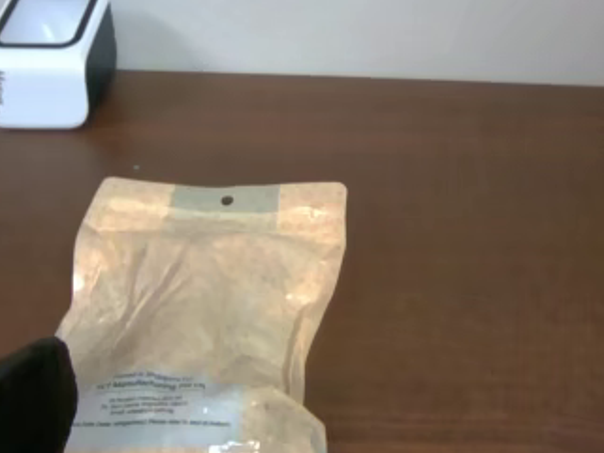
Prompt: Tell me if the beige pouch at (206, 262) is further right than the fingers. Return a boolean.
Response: False

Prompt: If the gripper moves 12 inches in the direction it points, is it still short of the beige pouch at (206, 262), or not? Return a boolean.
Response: False

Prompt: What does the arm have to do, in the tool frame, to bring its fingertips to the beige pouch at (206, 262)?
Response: Left 3.4 inches, down 4.8 inches, forward 8.0 inches

